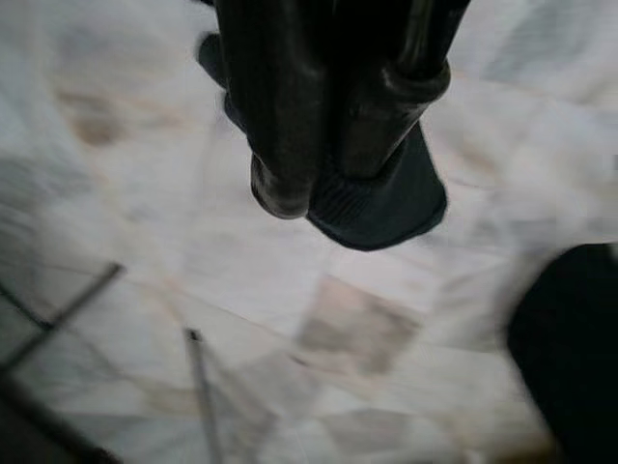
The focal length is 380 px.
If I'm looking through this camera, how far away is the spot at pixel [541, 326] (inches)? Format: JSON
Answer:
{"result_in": 31.1}
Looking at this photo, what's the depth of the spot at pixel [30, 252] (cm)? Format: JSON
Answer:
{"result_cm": 83.5}
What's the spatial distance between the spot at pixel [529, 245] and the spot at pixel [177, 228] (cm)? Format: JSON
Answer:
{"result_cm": 78.5}
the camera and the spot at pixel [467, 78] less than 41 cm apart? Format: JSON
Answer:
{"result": false}
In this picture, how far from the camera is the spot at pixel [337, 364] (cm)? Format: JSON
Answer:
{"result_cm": 104.8}
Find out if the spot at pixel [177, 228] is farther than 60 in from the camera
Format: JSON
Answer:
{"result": false}
